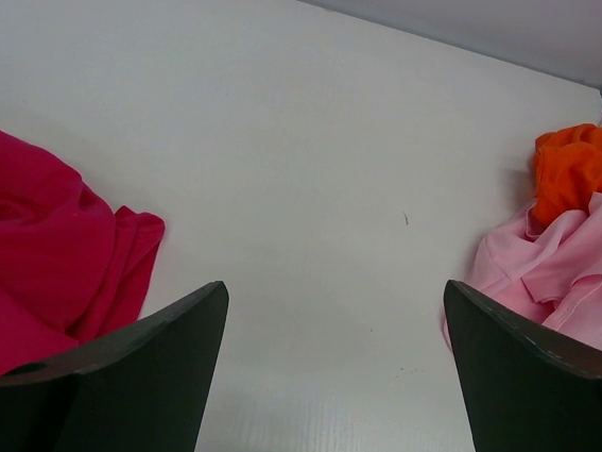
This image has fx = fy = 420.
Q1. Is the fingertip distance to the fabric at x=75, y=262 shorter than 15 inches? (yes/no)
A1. Yes

